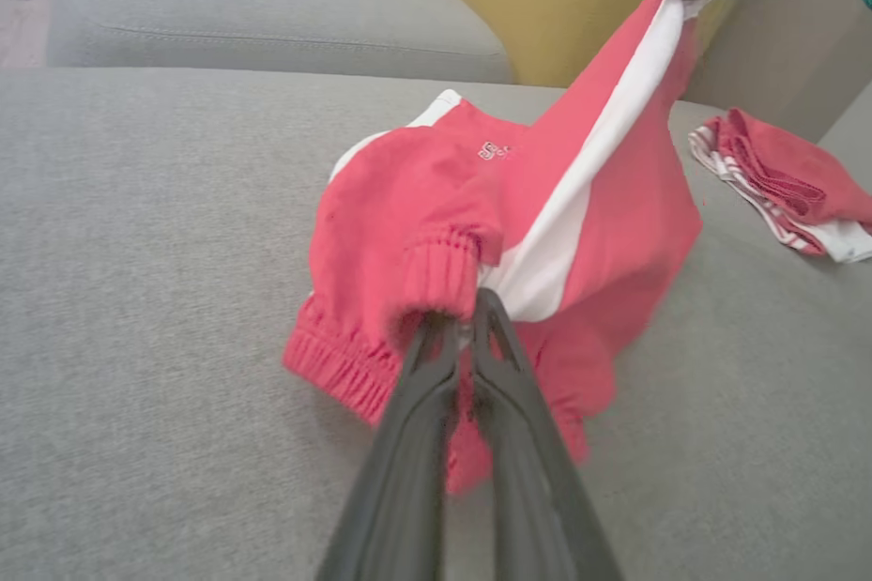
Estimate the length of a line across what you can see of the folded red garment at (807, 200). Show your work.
Real size ≈ 18.2 cm
Endpoints: (721, 116), (867, 258)
Size in pixels = √((867 − 721)² + (258 − 116)²) = 204 px
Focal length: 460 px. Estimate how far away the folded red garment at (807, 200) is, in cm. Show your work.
Distance from the camera = focal length × real size ÷ size in pixels = 460 × 18.2 ÷ 204 = 41.0 cm
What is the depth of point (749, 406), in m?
0.252
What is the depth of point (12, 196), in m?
0.208
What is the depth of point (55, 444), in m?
0.147
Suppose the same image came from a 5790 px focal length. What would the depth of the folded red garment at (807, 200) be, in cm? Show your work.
Distance from the camera = focal length × real size ÷ size in pixels = 5790 × 18.2 ÷ 204 = 516.6 cm
